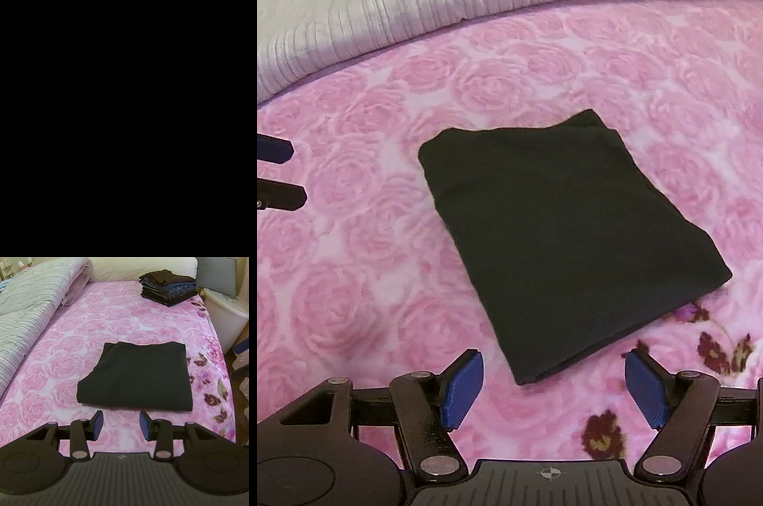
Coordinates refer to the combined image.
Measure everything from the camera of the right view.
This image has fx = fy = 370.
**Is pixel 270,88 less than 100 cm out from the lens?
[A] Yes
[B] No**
[A]

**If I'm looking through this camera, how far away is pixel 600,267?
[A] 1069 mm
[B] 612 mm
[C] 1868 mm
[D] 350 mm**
[D]

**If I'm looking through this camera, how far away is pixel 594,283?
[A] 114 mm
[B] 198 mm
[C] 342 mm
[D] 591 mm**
[C]

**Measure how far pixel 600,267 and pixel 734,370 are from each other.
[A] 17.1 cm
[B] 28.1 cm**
[A]

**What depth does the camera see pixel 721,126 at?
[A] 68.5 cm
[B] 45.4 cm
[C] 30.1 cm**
[B]

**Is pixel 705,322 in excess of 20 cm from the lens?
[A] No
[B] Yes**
[B]

